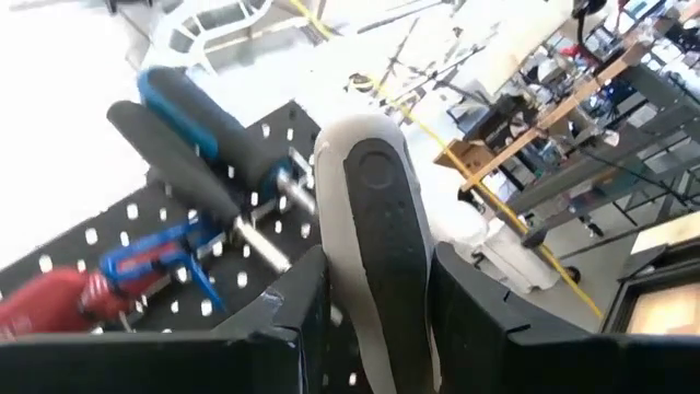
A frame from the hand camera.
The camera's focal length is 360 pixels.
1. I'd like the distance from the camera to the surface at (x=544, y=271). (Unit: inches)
102.3 inches.
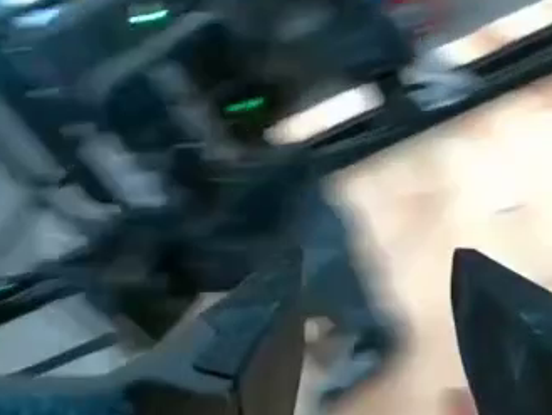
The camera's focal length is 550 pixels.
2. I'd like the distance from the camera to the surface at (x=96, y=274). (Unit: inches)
9.5 inches.
